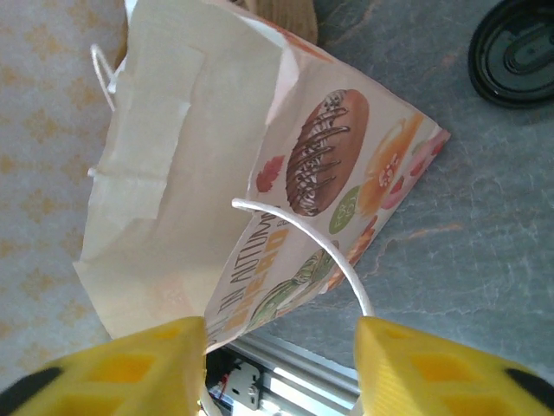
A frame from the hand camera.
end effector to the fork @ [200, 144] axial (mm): Not in the image
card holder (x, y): Not in the image
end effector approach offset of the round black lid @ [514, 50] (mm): 238
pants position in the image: Pants not found
